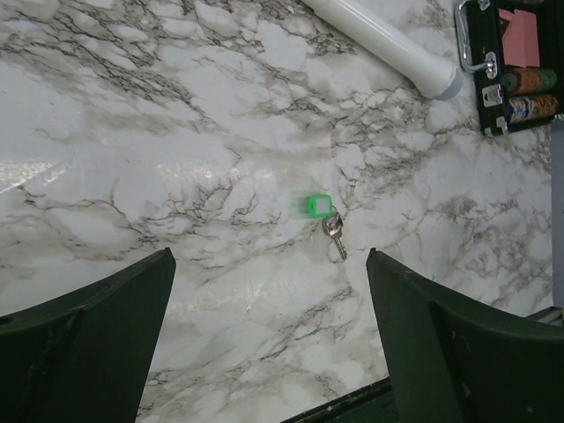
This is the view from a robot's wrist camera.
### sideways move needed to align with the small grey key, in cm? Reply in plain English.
5.8 cm to the right to line up with the small grey key.

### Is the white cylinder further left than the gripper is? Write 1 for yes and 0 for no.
0

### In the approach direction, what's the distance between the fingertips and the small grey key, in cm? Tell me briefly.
Estimated 14.6 cm.

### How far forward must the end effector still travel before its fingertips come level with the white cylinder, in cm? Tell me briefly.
That'd be 30.3 cm.

